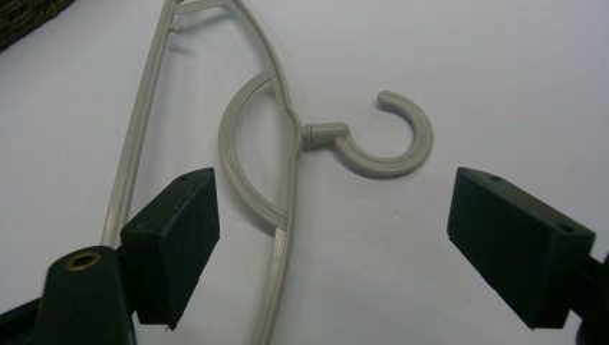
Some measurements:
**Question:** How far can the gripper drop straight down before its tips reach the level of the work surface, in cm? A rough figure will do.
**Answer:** 7 cm.

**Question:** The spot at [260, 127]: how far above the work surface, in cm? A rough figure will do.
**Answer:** 0 cm.

